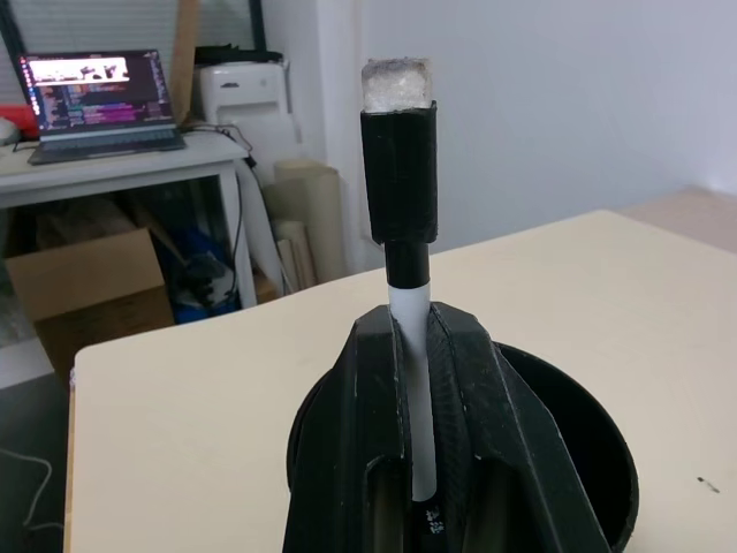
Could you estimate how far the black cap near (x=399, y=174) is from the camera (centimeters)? It's about 8.1cm away.
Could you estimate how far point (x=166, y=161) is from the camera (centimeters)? It's about 97.8cm away.
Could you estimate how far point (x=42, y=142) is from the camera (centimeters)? It's about 106.9cm away.
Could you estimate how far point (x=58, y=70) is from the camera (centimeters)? It's about 107.6cm away.
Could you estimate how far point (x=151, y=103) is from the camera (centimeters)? It's about 117.8cm away.
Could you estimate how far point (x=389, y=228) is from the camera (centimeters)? It's about 8.4cm away.
